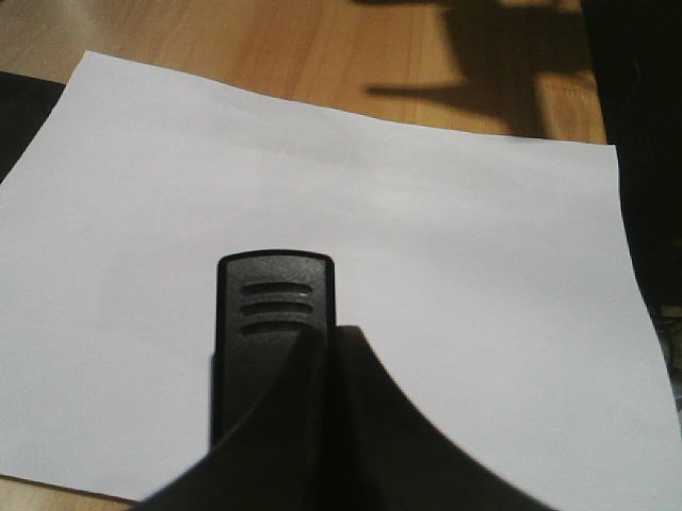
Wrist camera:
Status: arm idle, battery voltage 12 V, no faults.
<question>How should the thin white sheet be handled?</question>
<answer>Lift it gently by an edge so it doesn't crease or tear.</answer>
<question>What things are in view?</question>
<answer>A white sheet of paper, a black object with ridged slots, a wooden surface, and a dark gripper or its shadow at the bottom.</answer>
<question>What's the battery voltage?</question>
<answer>12 V</answer>
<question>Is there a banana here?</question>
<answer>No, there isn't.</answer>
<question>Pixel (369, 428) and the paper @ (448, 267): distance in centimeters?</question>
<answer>18.1 centimetres</answer>
